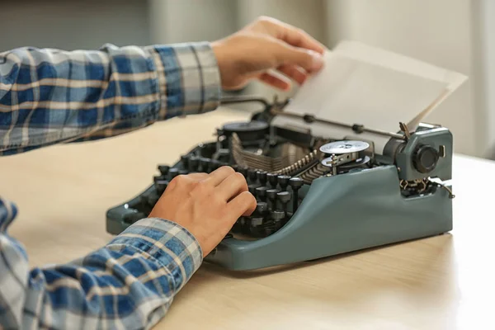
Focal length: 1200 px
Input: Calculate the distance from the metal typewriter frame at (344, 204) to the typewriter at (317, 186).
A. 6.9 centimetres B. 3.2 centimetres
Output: B.
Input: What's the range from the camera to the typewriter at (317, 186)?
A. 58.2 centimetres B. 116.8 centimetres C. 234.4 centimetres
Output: B.
